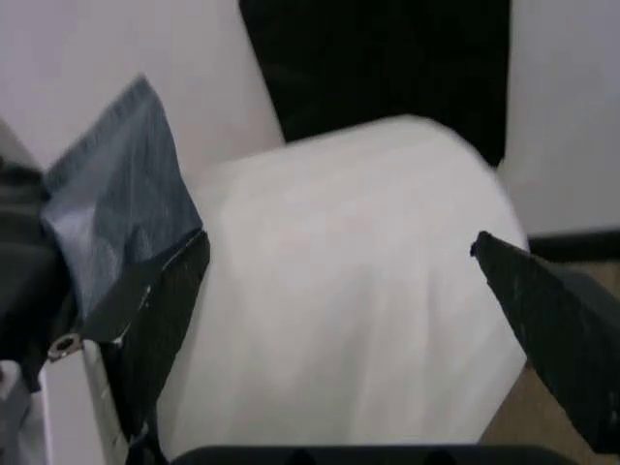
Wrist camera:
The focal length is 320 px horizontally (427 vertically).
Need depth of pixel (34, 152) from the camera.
roughly 70.3cm
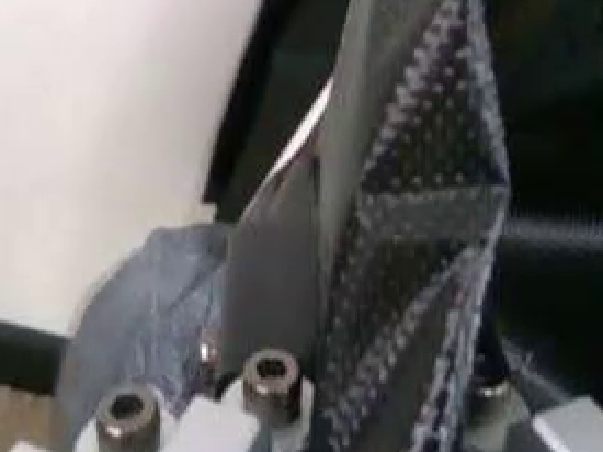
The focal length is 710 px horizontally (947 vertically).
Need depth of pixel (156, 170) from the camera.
roughly 44.6cm
